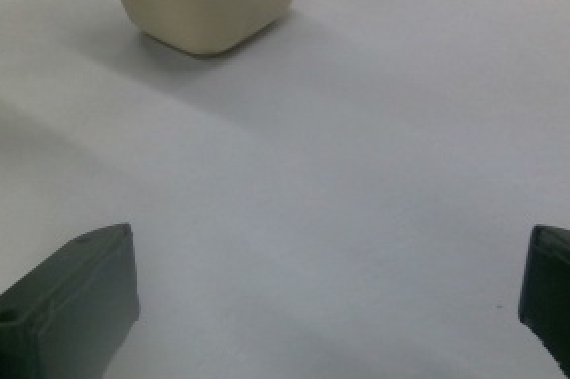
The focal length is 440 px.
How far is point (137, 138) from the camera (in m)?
0.202
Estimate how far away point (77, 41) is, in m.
0.265
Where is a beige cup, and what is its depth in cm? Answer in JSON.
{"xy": [200, 9], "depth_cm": 21.0}
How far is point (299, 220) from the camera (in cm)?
16.4
